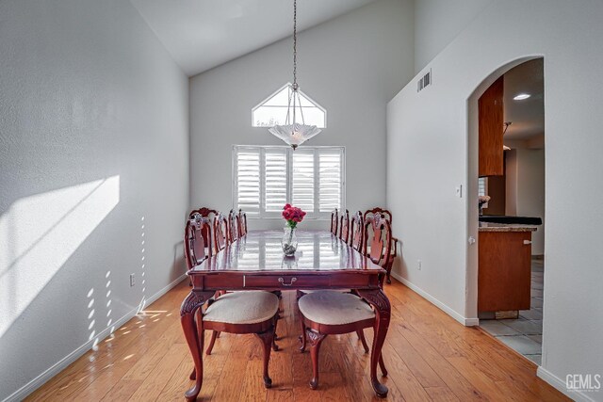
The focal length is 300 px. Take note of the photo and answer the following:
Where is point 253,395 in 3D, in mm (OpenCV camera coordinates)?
(-284, 1166, 1772)

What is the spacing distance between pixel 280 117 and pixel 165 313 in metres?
3.37

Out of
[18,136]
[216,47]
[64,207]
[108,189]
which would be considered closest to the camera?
[18,136]

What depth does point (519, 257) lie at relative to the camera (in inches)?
114

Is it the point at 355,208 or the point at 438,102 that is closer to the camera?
the point at 438,102

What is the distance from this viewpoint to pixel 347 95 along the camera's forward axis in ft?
16.3

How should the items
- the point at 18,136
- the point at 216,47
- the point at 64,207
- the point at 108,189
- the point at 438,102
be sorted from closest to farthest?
the point at 18,136, the point at 64,207, the point at 108,189, the point at 438,102, the point at 216,47

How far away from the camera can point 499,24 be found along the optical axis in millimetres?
2373

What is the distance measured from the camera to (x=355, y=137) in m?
4.96

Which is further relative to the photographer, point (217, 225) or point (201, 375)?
point (217, 225)

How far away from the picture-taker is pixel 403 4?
5.00 m

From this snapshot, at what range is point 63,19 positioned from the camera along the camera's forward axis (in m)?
2.10

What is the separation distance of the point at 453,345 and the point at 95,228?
3.05 metres

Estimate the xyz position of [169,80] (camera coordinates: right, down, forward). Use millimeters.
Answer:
(-1786, -1627, 4000)

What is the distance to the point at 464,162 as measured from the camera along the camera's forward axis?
2.82m

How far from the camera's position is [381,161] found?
4988 millimetres

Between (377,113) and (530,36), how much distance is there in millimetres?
2941

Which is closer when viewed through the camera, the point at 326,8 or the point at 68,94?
the point at 68,94

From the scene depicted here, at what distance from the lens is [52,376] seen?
6.47 ft

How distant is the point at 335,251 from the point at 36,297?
2.02 metres

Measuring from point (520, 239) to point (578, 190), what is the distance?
135 centimetres

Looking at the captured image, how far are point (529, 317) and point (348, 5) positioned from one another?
4.90 meters

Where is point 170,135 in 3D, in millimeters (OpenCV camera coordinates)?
(-1785, -896, 4027)
